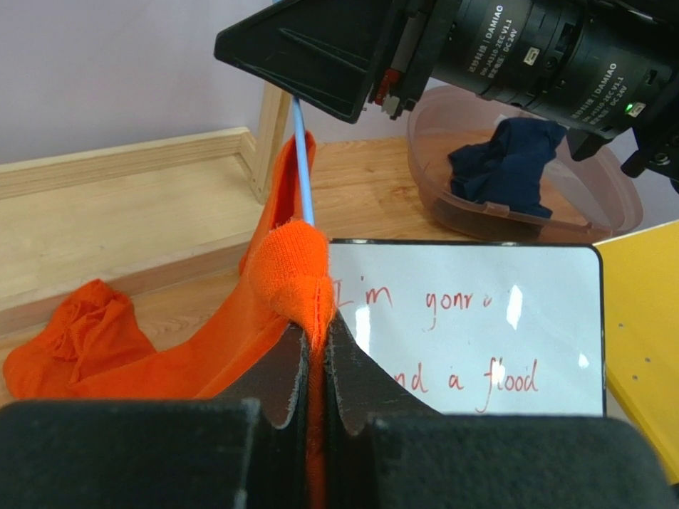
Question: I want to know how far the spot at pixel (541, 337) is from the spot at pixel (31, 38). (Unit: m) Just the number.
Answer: 0.71

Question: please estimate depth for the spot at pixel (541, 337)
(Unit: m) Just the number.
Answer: 0.53

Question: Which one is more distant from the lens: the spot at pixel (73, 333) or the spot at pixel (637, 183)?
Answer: spot at pixel (637, 183)

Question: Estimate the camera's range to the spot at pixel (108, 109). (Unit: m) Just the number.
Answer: 0.66

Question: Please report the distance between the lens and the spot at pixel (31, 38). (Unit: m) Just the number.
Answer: 0.55

